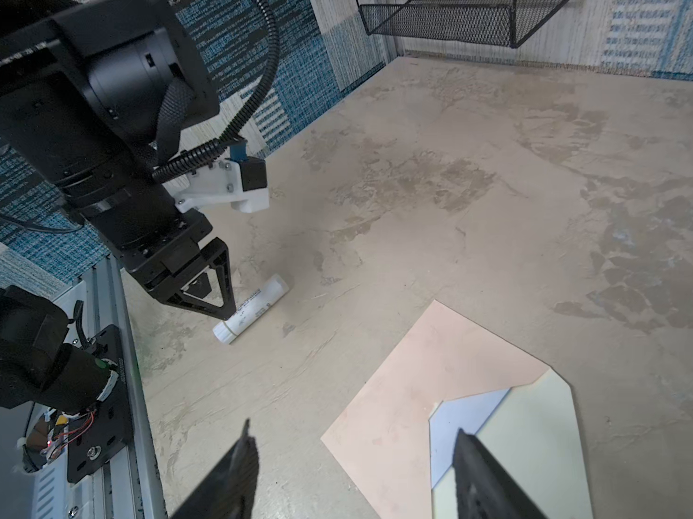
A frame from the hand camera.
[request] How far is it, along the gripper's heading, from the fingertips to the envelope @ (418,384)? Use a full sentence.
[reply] Along where the gripper points, the separation between its tips and the envelope @ (418,384) is 5.6 in.
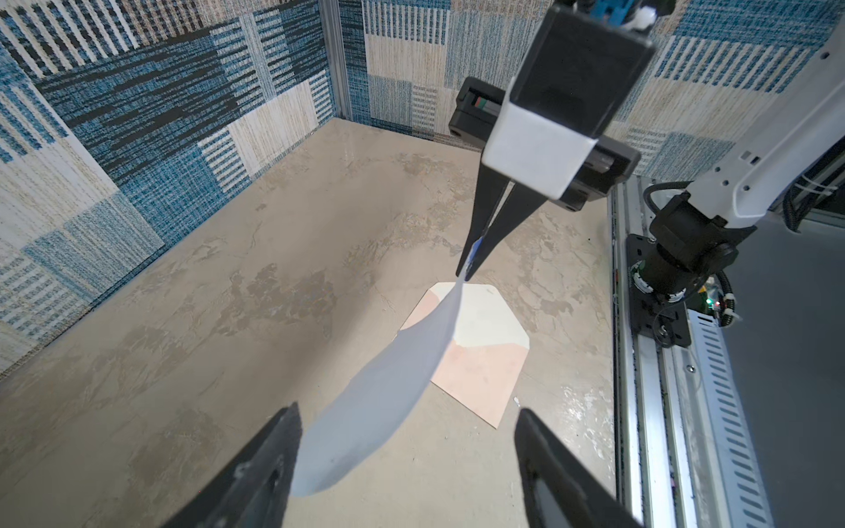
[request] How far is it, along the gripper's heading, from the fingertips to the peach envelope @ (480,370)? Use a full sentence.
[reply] Along where the gripper points, the separation between its tips and the peach envelope @ (480,370) is 8.6 in.
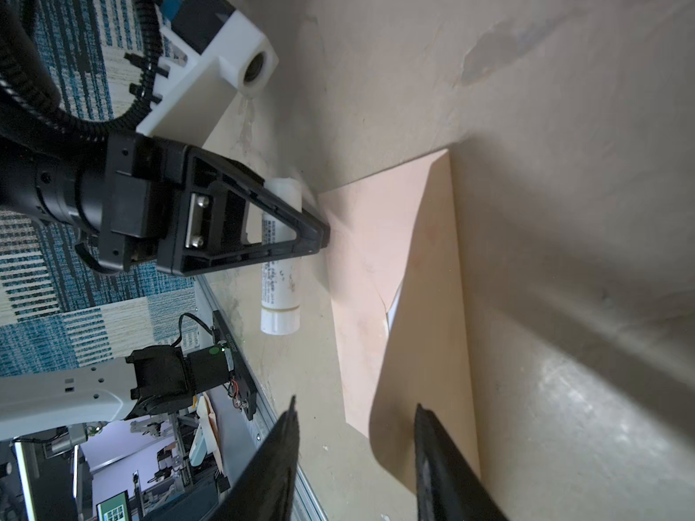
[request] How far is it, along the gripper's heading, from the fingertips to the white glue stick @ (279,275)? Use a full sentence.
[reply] Along where the gripper points, the separation between its tips and the white glue stick @ (279,275) is 4.0 in.
